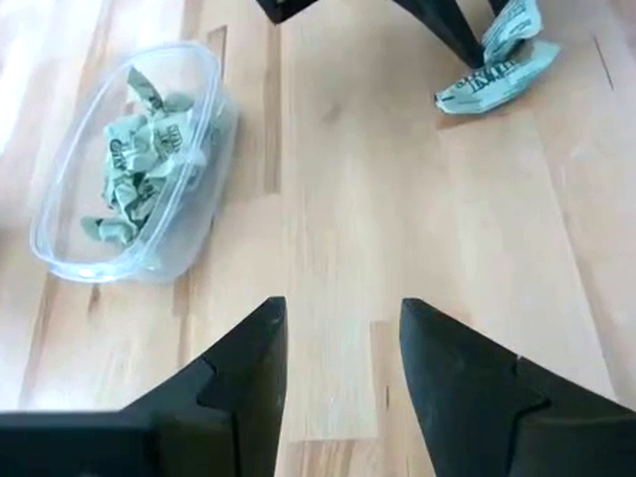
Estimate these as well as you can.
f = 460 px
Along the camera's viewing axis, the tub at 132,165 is twenty-four centimetres out.
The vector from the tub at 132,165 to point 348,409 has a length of seventeen centimetres.
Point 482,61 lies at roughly twenty-three centimetres from the camera.
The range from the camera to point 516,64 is twenty-two centimetres.
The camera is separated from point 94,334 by twenty-seven centimetres.
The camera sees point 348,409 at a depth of twenty centimetres.
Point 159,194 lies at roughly twenty-four centimetres from the camera.
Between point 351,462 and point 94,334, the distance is seventeen centimetres.
